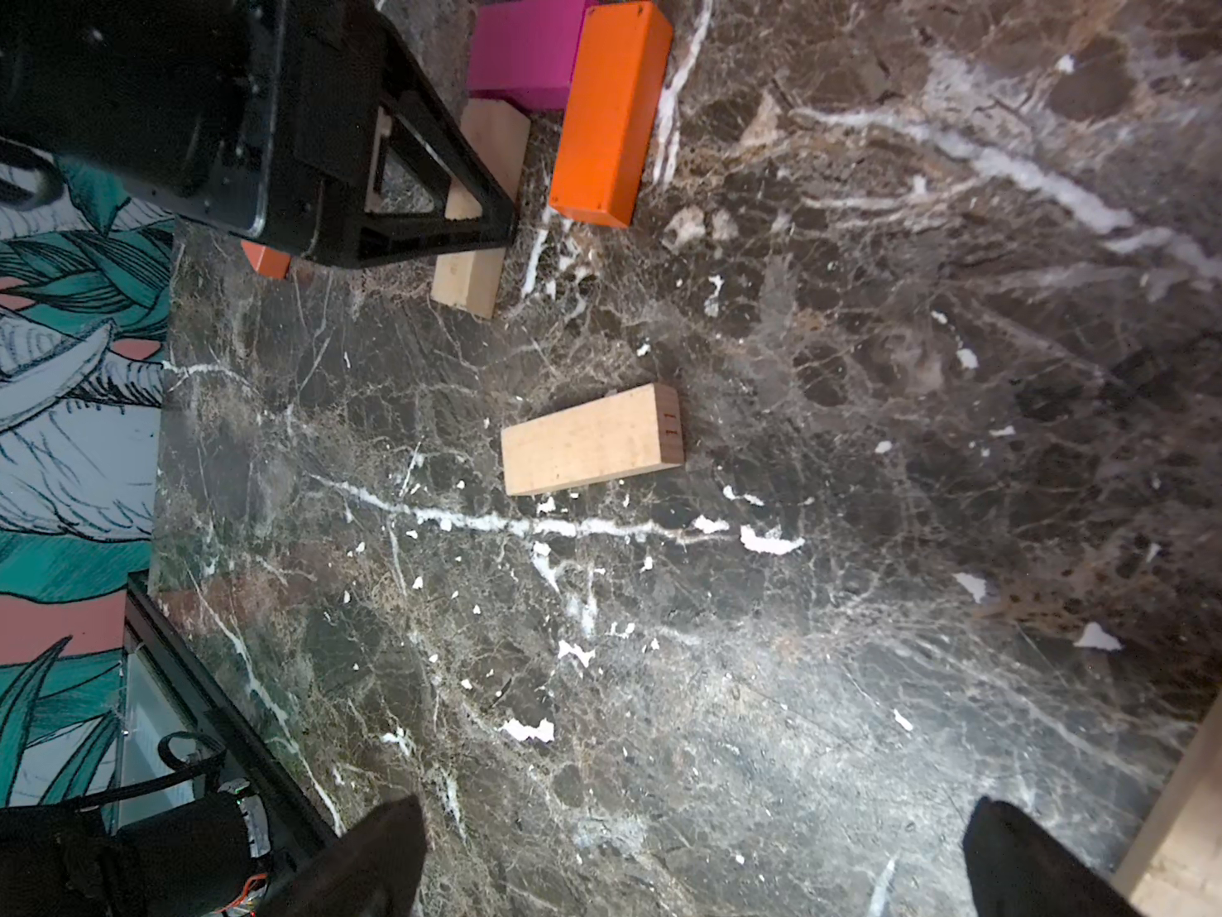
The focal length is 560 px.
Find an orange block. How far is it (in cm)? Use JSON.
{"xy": [622, 56], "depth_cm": 18.2}
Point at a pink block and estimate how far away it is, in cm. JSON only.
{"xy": [528, 32], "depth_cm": 20.5}
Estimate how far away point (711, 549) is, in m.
0.186
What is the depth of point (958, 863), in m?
0.148
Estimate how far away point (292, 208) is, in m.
0.141
